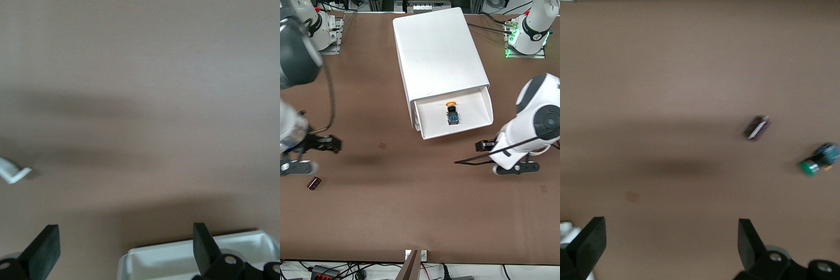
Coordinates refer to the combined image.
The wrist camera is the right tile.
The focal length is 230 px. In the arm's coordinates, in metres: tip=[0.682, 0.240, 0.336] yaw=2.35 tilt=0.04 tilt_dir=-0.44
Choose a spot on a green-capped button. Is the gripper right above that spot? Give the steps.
Green-capped button: pixel (818, 160)
Going straight down, the gripper lands at: (688, 148)
Error right in the picture ≈ 0.276 m
Error up in the picture ≈ -0.025 m
Picture right, in the arm's axes = (cos(yaw), sin(yaw)) = (cos(2.35), sin(2.35)) = (-0.703, 0.711)
Picture up, in the arm's axes = (-sin(yaw), cos(yaw)) = (-0.711, -0.703)
Move = error right * picture right + error up * picture up = 0.276 * (-0.703, 0.711) + (-0.025) * (-0.711, -0.703) = (-0.176, 0.214) m
Target = tip + move = (0.682, 0.240) + (-0.176, 0.214) = (0.506, 0.454) m
Distance to move = sqrt((-0.176)^2 + 0.214^2) = 0.277 m
Lined up (within 0.02 m)? 0.277 >= 0.02, so no
